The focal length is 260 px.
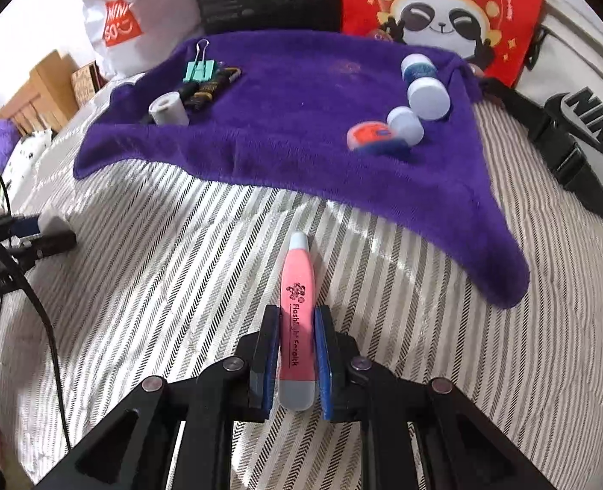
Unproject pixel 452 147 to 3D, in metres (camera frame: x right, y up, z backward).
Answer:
(0.109, 0.070, -0.158)

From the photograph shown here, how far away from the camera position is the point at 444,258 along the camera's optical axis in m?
0.14

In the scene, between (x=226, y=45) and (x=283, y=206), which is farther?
(x=226, y=45)

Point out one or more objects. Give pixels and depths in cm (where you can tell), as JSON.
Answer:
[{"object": "purple towel", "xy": [292, 135]}, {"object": "pink highlighter", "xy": [298, 323], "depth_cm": 11.4}]

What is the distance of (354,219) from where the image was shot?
0.15m

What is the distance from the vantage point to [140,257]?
0.15 meters

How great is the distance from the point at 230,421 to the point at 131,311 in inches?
4.46

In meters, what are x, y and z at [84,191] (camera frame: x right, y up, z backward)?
(-0.212, 0.053, -0.188)

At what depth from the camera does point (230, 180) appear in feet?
0.55

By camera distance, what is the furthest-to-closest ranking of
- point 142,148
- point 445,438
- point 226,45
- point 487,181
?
point 226,45, point 142,148, point 487,181, point 445,438

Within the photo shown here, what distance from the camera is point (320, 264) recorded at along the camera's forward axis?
0.459 feet

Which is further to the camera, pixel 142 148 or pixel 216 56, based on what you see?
pixel 216 56

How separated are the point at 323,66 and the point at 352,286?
0.24 m

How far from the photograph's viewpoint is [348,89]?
0.694 ft

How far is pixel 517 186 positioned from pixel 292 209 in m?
0.19

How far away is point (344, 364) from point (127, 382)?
123 mm

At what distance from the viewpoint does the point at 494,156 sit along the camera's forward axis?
0.574 feet

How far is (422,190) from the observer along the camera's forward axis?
0.393 ft
